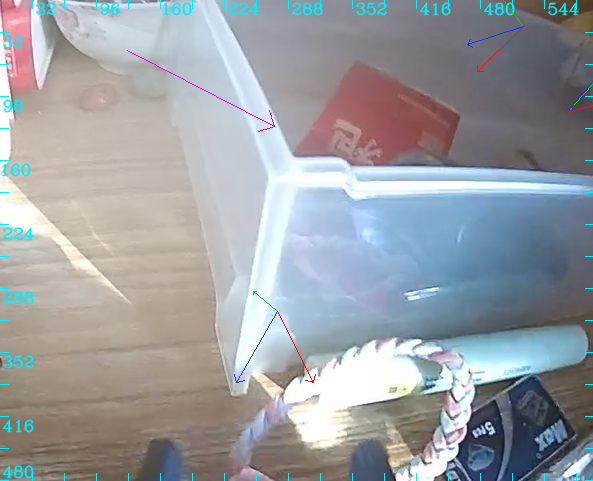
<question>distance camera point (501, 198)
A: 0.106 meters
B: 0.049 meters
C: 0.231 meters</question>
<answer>A</answer>
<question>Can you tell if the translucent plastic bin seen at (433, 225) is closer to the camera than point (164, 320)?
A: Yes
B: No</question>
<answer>A</answer>
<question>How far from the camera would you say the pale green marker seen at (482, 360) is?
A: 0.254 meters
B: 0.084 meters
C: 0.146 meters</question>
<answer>C</answer>
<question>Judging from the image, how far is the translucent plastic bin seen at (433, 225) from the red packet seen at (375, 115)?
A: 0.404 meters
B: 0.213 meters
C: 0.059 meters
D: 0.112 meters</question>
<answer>D</answer>
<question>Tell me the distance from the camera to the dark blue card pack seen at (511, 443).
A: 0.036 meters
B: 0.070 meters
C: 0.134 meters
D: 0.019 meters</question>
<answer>C</answer>
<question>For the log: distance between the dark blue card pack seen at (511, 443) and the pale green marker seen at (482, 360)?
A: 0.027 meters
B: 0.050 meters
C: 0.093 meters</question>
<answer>A</answer>
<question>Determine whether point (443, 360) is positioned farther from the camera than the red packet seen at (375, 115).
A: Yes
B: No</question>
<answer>B</answer>
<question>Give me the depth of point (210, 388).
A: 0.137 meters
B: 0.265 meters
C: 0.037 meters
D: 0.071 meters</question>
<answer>A</answer>
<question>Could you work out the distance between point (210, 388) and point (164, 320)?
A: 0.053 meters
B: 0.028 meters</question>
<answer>B</answer>
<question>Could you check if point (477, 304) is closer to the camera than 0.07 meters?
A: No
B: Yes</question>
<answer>A</answer>
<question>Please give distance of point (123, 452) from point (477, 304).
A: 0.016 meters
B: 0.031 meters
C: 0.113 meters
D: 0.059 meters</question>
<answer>C</answer>
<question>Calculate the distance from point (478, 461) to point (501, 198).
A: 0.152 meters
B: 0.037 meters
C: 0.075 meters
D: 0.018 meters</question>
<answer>C</answer>
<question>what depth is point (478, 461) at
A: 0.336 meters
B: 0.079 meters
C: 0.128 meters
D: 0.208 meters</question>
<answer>C</answer>
